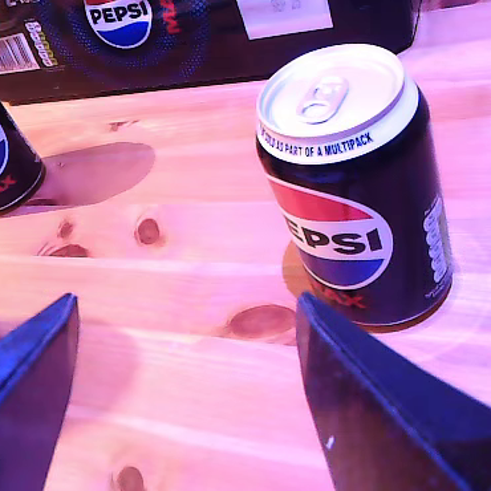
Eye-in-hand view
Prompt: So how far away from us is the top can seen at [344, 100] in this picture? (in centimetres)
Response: 21.2

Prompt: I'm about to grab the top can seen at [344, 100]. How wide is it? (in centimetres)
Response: 5.6

